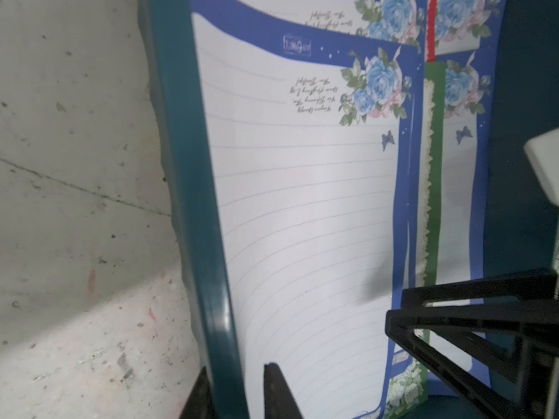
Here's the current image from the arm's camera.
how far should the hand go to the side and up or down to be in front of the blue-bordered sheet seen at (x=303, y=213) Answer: 3.1 centimeters to the right; 2.4 centimeters up.
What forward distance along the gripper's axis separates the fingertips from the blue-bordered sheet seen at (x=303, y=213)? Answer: Approx. 6.9 centimeters.
